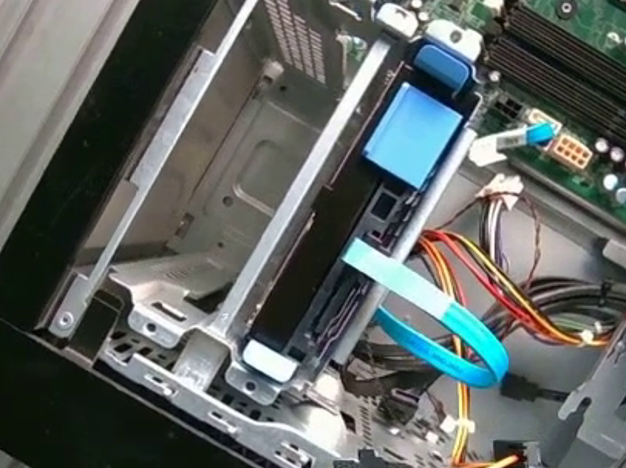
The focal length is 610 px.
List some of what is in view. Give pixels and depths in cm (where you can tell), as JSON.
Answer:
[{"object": "light blue ribbon cable", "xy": [475, 337]}, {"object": "disk", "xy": [323, 281], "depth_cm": 19.3}]

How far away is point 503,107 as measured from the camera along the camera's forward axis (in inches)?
12.31

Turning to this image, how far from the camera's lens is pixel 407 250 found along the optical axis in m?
0.196

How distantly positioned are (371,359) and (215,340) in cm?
10.3

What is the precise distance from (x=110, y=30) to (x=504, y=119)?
0.737 ft

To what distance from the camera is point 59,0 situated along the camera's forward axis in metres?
0.354

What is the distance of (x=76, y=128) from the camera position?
17.6 cm

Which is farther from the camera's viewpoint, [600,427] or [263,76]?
[263,76]

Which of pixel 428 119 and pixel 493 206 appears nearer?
pixel 428 119

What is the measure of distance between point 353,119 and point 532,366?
214 millimetres

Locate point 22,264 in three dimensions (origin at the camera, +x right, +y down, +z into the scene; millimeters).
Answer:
(-83, 9, 176)

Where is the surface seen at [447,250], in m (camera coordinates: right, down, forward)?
(0.073, 0.009, 0.330)

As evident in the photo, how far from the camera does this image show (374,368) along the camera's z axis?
278mm

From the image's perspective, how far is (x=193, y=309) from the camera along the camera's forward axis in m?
0.224

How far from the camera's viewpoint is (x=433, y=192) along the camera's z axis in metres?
0.197

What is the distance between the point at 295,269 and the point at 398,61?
7.3 centimetres

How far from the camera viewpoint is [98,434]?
17.6 centimetres

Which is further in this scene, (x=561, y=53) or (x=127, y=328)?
(x=561, y=53)
